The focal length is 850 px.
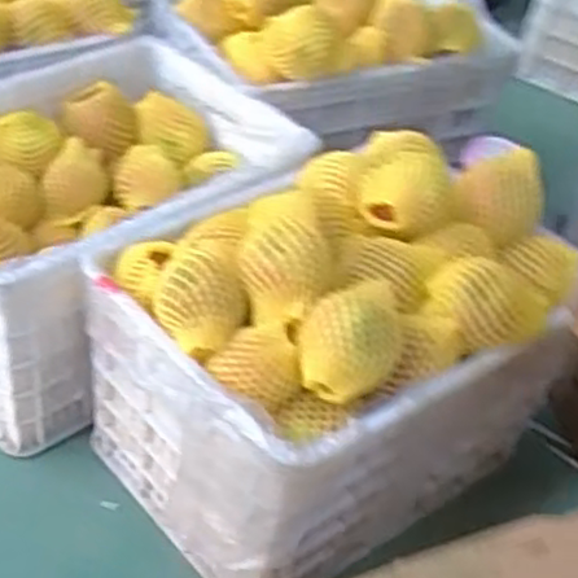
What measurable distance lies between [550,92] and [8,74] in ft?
4.198

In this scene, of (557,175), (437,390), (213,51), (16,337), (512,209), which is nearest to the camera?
(437,390)

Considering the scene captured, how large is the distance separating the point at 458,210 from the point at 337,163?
149 mm

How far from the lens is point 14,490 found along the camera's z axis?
974 mm

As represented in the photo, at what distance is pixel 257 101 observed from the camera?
119.0 centimetres

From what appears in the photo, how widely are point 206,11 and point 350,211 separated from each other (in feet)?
1.728

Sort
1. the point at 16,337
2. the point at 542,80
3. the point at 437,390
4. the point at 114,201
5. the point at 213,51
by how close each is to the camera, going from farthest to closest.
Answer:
the point at 542,80
the point at 213,51
the point at 114,201
the point at 16,337
the point at 437,390

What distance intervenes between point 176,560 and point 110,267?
1.140 feet

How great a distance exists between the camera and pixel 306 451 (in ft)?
2.350

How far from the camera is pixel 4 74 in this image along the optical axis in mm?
1186

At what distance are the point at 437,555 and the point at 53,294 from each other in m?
0.553

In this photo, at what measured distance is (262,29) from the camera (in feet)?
4.194

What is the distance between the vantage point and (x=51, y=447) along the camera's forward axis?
1015 mm

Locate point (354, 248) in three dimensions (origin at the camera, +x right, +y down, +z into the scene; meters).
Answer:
(0.064, -0.037, 0.895)

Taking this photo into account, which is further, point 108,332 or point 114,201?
point 114,201

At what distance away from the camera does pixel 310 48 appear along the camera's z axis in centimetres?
124.9

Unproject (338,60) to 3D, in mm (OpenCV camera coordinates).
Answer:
(64, -310, 1285)

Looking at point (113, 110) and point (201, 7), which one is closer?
point (113, 110)

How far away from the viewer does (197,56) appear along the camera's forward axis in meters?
1.287

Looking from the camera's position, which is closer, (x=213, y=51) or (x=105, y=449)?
(x=105, y=449)

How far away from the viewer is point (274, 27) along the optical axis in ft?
4.168

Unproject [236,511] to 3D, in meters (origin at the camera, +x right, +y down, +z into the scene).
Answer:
(-0.049, 0.209, 0.781)

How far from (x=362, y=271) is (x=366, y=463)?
7.63 inches
